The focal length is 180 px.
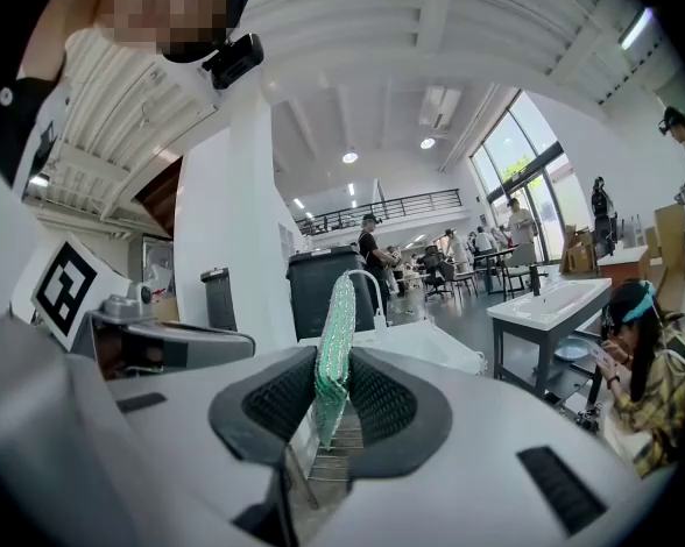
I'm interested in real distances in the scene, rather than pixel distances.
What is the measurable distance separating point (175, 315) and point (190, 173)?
1330 mm

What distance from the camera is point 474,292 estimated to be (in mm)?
3080

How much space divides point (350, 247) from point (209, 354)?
1103 mm

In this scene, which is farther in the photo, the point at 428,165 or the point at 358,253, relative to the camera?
the point at 428,165

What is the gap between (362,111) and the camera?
3.730 m

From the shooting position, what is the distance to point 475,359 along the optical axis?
41.9cm

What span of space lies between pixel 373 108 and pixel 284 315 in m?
5.620

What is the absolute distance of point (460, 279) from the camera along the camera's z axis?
294.7cm

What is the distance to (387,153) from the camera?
5.683m

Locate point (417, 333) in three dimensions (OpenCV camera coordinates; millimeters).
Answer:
(353, 284, 778)

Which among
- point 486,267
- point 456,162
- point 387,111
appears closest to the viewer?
point 486,267

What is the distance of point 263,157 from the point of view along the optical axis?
0.919m

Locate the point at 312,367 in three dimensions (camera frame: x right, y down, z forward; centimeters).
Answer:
(-1.7, 5.4, 9.4)

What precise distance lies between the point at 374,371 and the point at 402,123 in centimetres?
654.9

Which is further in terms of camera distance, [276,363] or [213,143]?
[213,143]

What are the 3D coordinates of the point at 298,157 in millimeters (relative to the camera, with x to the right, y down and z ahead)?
(-1516, -4083, 5357)

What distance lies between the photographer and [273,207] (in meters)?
0.980

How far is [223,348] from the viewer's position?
10.6 cm

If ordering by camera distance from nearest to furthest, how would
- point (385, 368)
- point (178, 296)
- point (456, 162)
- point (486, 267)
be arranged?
point (385, 368) < point (178, 296) < point (486, 267) < point (456, 162)

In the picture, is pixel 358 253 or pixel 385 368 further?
pixel 358 253

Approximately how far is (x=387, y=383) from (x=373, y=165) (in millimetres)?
6994

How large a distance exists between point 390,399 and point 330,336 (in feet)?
0.165

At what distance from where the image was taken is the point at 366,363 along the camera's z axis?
3.22 inches
